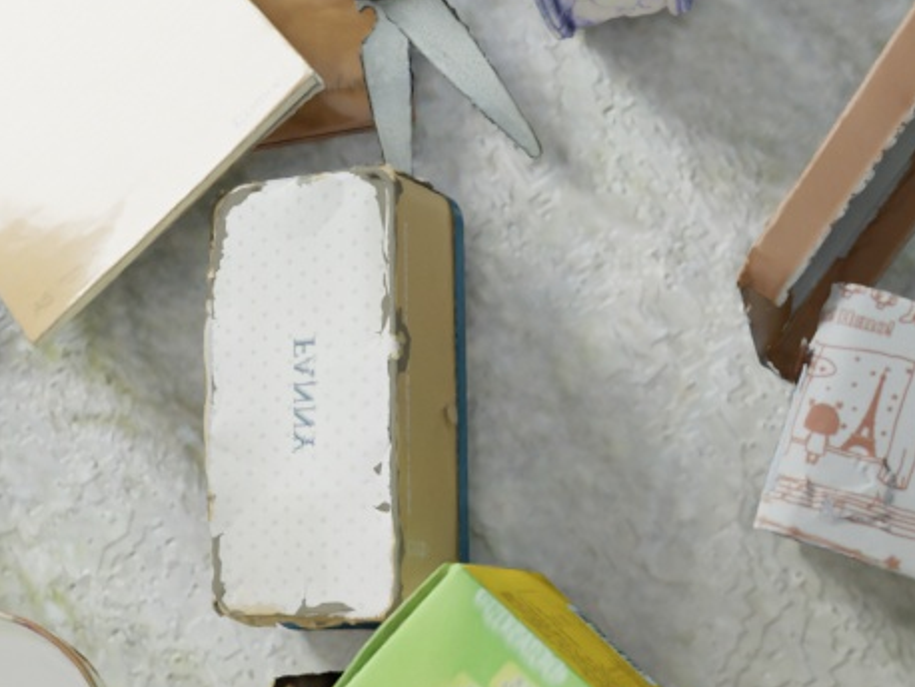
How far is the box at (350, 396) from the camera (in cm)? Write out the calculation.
Edges: (339, 169), (336, 628)
Actual size ≈ 17.1 cm
Apparent size = √((339 − 336)² + (628 − 169)²) = 459 px
Focal length ≈ 1830 px
Distance from the camera = focal length × actual size / apparent size = 1830 × 17.1 / 459 = 68.2 cm
